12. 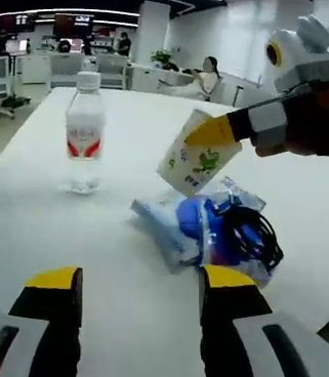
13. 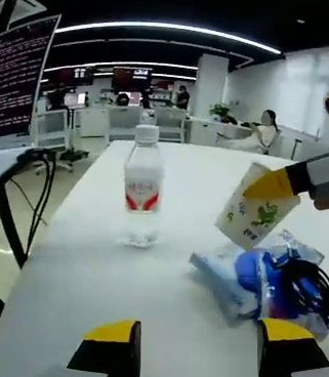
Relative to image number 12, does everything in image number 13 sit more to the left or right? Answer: right
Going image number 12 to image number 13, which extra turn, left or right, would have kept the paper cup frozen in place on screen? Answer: right
